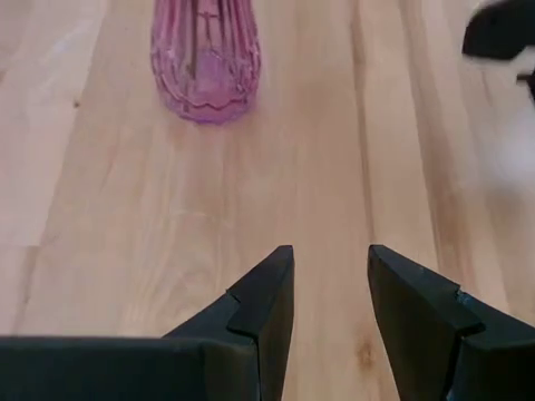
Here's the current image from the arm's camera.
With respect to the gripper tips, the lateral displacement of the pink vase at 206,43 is 6 cm left.
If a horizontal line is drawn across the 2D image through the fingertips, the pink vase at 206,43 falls above it.
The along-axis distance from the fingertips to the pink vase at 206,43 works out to 12 cm.
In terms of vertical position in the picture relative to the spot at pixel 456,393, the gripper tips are further up.
